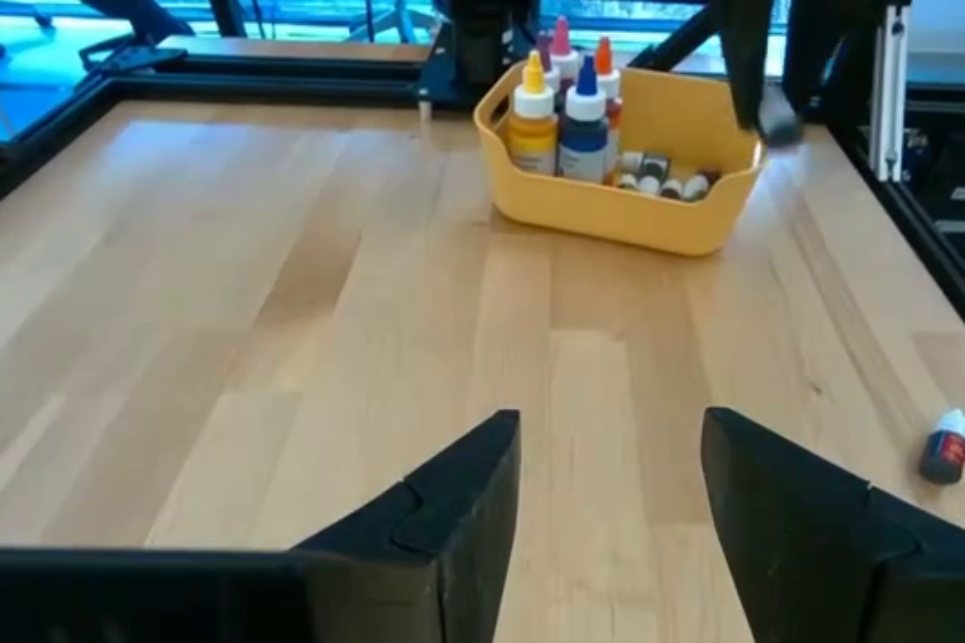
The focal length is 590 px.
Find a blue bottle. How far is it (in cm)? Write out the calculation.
Position in the image: (582, 156)
Opposite edges: (581, 179), (588, 54)
Size in the image = √((588 − 581)² + (179 − 54)²) = 125 px
Physical size ≈ 8.3 cm
Distance from the camera = focal length × physical size / size in the image = 590 × 8.3 / 125 = 39.2 cm
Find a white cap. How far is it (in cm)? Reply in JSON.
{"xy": [953, 424], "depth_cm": 32.1}
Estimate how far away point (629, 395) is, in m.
0.344
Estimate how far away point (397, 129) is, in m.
0.559
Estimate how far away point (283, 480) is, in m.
0.294
